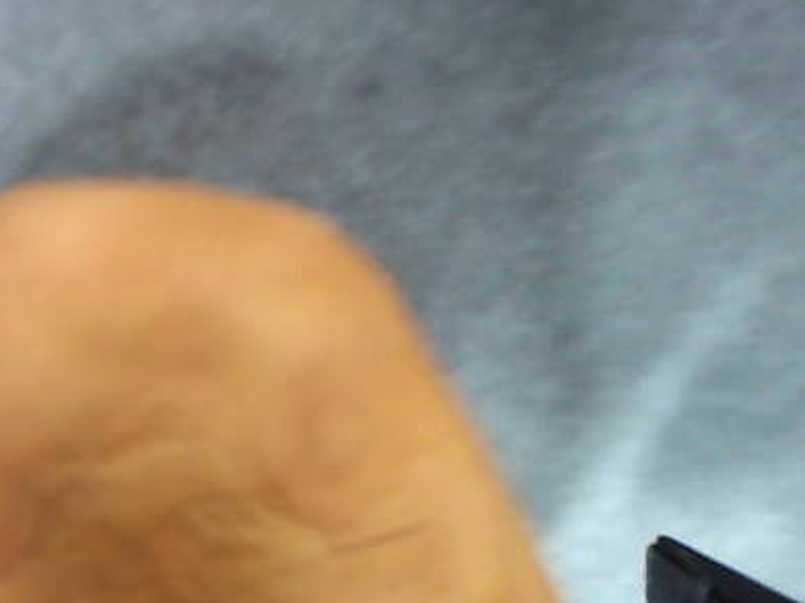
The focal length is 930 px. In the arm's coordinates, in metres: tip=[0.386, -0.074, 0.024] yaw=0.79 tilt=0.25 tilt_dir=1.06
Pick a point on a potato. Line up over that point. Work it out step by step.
Potato: at (215, 529)
Spot straight below the gripper: (334, 572)
Offset right in the image ≈ -0.019 m
Offset up in the image ≈ 0.021 m
Image right, in the arm's axes = (cos(yaw), sin(yaw)) = (cos(0.79), sin(0.79)) = (0.704, 0.710)
Image up, in the arm's axes = (-sin(yaw), cos(yaw)) = (-0.710, 0.704)
Move = offset right × image right + offset up × image up = -0.019 × (0.704, 0.710) + 0.021 × (-0.710, 0.704) = (-0.028, 0.001) m
Goal = tip + move = (0.386, -0.074) + (-0.028, 0.001) = (0.358, -0.073) m
Length of the move = √((-0.028)² + 0.001²) = 0.028 m
Lined up before the move (within 0.02 m)? 0.028 ≥ 0.02, so no
